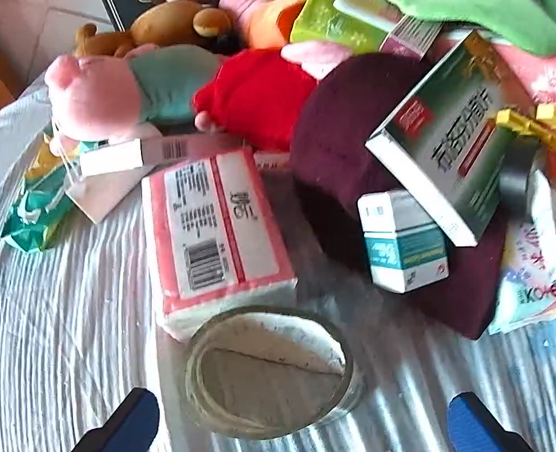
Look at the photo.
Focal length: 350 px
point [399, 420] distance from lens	0.18 m.
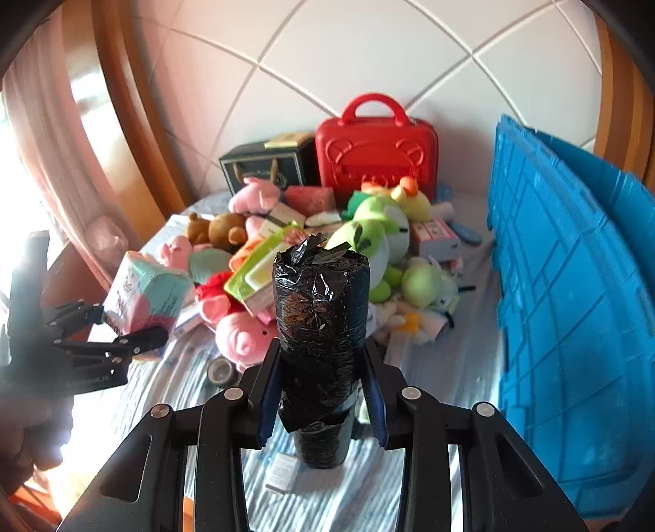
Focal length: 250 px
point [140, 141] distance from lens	0.65 m.
